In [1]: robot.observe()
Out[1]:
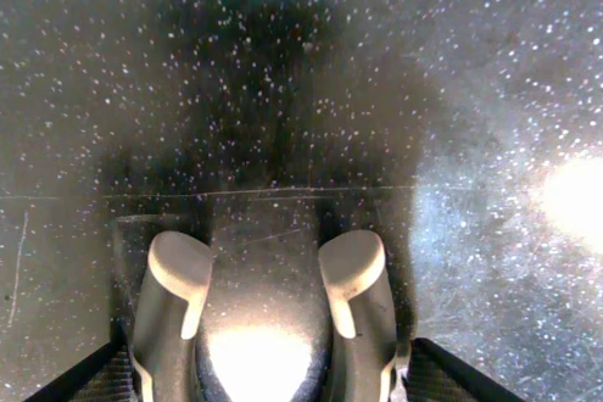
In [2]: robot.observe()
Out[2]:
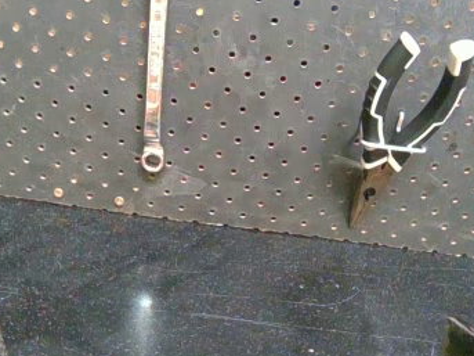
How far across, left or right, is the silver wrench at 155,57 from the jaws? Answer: Maybe 2.2 inches to the left.
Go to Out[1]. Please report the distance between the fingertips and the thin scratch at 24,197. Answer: About 2.5 inches.
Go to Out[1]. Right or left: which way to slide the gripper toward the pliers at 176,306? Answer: That's left.
